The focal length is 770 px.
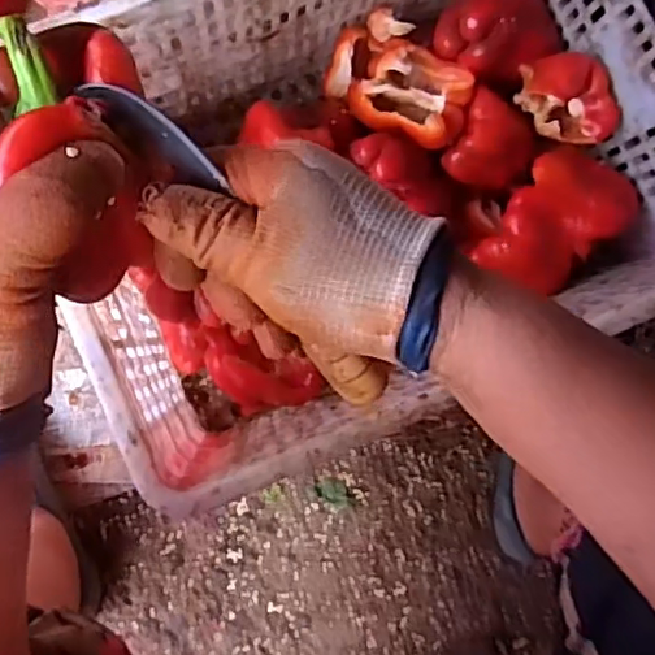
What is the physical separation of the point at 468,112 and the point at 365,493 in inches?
15.43

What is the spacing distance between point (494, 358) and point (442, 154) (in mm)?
492

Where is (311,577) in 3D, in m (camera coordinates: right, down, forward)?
(-0.018, 0.249, 0.811)

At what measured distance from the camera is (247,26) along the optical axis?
2.093ft

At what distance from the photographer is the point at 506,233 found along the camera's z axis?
2.338ft

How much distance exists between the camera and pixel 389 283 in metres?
0.276

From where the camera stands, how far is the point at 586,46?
70.4 centimetres

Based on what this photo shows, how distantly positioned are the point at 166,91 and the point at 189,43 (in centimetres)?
8.7

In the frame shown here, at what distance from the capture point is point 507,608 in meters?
0.815

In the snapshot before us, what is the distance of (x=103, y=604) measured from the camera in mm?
789

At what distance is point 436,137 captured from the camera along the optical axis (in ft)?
2.294

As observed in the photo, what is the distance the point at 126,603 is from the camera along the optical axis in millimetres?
793

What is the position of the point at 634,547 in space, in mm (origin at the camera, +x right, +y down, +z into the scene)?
(115, 81, 309)

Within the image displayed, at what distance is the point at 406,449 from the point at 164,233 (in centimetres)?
57.2

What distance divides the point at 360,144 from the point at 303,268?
46.6cm

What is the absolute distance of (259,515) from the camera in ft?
2.658

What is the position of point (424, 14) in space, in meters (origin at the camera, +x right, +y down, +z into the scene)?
(0.099, -0.320, 0.768)

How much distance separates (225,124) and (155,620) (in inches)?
19.91
